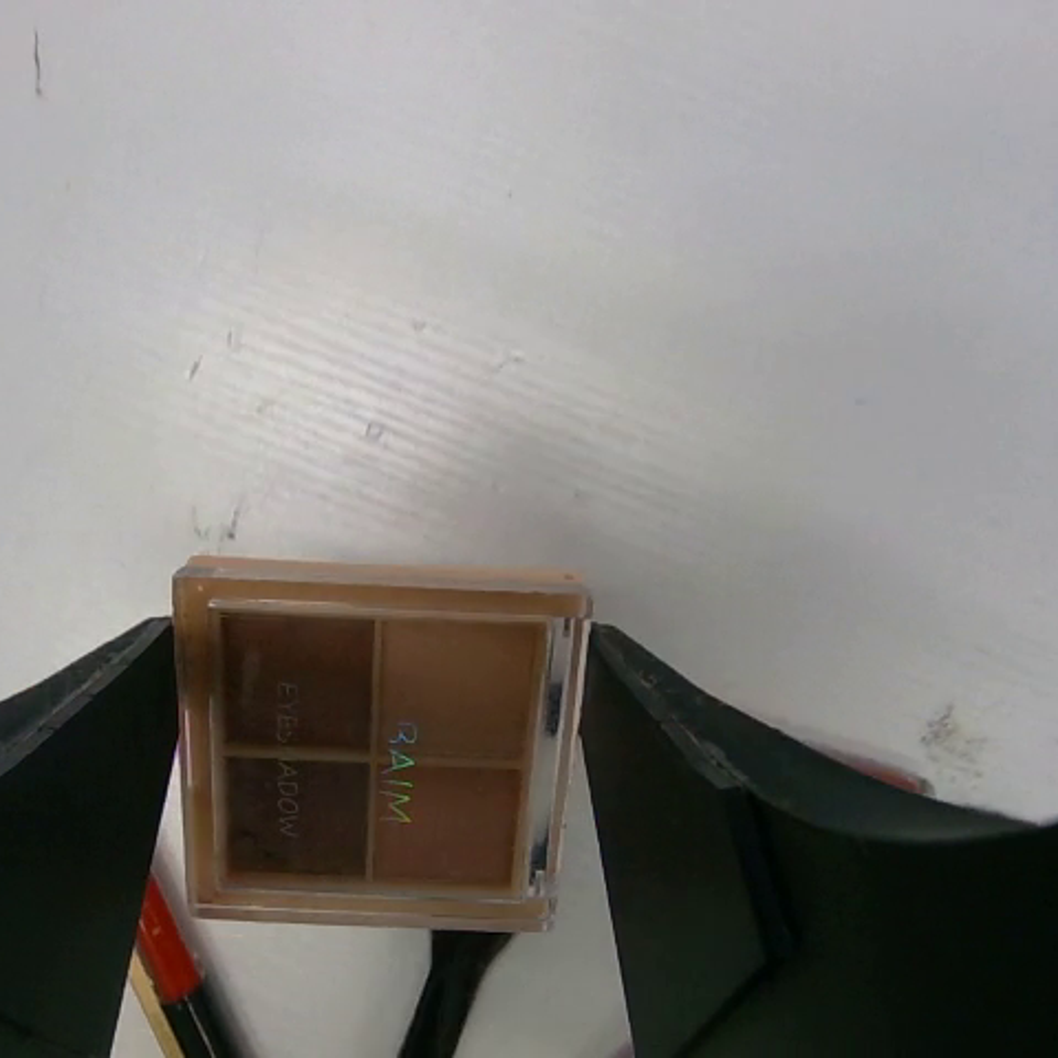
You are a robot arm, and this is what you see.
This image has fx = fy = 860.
the square eyeshadow palette measured width: 6.6 cm
the square eyeshadow palette depth (from camera): 14.3 cm
